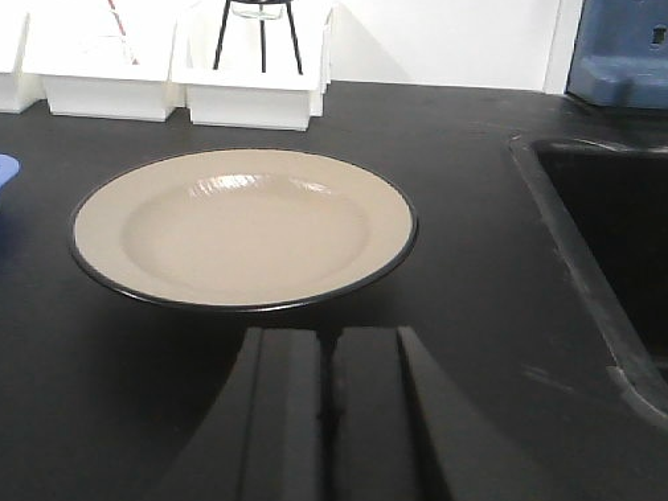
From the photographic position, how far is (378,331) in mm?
117

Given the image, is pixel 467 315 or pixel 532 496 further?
pixel 467 315

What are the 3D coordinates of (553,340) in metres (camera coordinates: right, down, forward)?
(0.133, 0.054, 0.404)

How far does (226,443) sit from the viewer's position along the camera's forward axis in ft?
0.285

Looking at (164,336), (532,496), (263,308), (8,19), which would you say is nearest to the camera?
(532,496)

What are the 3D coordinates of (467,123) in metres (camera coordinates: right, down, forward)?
(0.154, -0.147, 0.749)

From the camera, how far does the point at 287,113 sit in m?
0.698

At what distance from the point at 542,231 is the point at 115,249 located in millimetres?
325

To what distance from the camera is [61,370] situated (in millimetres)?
368

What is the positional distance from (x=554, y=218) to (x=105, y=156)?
1.374 ft

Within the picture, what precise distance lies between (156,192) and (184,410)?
0.613ft

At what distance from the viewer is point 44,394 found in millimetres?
352

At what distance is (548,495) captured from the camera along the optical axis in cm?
7.3

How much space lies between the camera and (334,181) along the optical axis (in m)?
0.490

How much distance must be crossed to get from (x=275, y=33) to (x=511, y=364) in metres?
0.563

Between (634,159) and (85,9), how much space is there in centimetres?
63.7

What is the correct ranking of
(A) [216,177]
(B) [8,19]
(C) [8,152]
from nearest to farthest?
(A) [216,177]
(C) [8,152]
(B) [8,19]

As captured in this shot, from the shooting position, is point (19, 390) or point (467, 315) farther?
point (467, 315)

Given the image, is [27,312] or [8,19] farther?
[8,19]

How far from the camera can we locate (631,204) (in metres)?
0.709

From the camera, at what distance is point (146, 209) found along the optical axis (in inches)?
18.08

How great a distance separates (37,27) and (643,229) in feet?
2.248

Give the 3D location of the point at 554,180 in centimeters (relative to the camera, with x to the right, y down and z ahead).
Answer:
(23.6, -7.5, 70.2)
